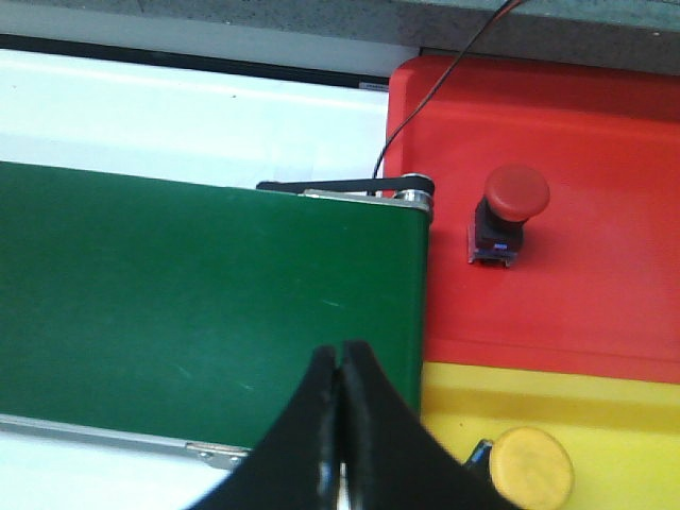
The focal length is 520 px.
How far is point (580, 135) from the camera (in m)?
0.439
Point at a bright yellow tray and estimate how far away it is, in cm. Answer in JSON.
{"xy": [617, 425], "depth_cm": 31.8}
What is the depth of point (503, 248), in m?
0.351
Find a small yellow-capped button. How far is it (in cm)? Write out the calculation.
Position in the image: (529, 464)
Opposite edges: (490, 468), (572, 468)
Apparent size = 572 - 490 = 82 px
Physical size: about 3.7 cm
Depth = focal length * physical size / apparent size = 520 * 3.7 / 82 = 23.5 cm
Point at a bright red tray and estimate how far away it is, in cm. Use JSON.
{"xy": [587, 303], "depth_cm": 36.5}
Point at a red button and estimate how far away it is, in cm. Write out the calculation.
Position in the image: (515, 190)
Opposite edges: (490, 204), (543, 178)
Apparent size = sqrt((543 - 490)^2 + (204 - 178)^2) = 59 px
Physical size: about 3.8 cm
Depth = focal length * physical size / apparent size = 520 * 3.8 / 59 = 33.5 cm
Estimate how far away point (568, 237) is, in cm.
39.2
